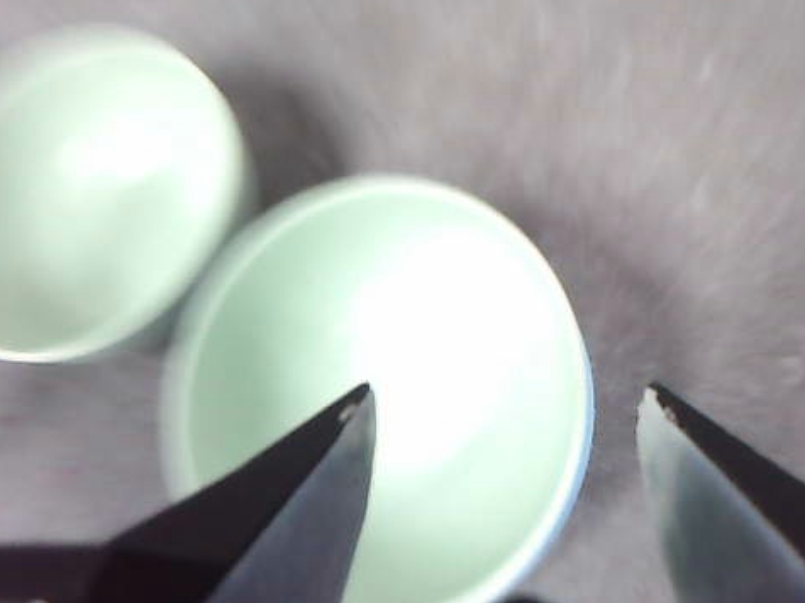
**Question:** How far does the hand have to reach forward to get level with the top bowl located at (102, 163)?
**Answer:** 0.225 metres

**Question:** Give me the side offset to the top bowl located at (102, 163), measured from the fingertips.
**Answer:** 0.184 metres to the left

